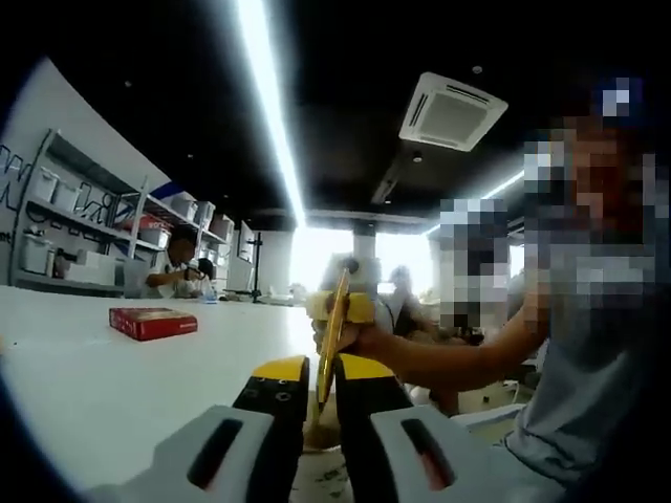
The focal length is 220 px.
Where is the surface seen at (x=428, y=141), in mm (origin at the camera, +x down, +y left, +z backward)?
(-1224, -1097, -2019)

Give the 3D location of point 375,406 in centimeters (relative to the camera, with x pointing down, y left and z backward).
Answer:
(5.6, -1.7, -6.5)

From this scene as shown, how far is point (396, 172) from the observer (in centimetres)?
312.5

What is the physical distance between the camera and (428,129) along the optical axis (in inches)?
71.62

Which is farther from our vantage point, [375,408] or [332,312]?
[332,312]

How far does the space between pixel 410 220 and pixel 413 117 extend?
3.247 metres

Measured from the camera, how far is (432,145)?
2.341 metres

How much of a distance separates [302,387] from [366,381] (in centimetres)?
2.8

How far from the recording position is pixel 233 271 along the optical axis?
15.566 feet

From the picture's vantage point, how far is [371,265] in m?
0.285

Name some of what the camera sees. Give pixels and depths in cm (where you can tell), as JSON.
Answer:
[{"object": "yellow coffee pouch", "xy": [333, 332], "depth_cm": 14.0}, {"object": "white table", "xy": [95, 366]}]

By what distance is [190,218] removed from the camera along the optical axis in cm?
295.2

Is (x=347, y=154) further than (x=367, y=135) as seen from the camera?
Yes

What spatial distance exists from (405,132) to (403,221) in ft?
9.891

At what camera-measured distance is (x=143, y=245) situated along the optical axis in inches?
79.87

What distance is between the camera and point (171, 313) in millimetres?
507

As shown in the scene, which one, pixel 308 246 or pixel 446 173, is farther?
pixel 308 246

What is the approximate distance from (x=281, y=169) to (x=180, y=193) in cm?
194.6
